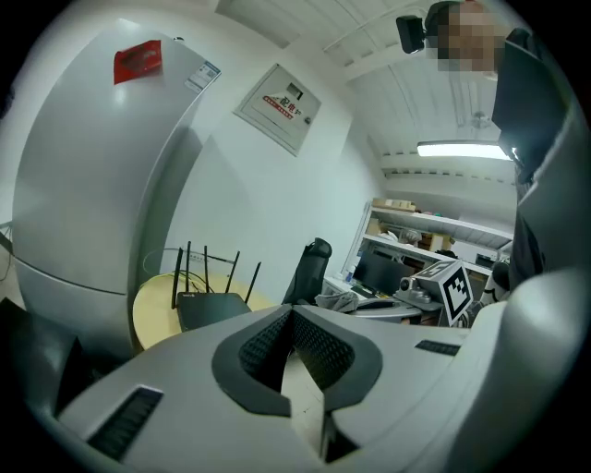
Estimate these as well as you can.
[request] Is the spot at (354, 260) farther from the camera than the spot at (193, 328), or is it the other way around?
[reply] I'd go with the spot at (354, 260).
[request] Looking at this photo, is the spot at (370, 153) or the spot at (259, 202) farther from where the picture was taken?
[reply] The spot at (370, 153), it's more distant.
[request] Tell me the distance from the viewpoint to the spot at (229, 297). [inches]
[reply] It's 19.8 inches away.
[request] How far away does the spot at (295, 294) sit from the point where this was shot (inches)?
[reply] 46.1 inches.
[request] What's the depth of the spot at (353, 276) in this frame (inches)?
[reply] 65.8 inches from the camera.
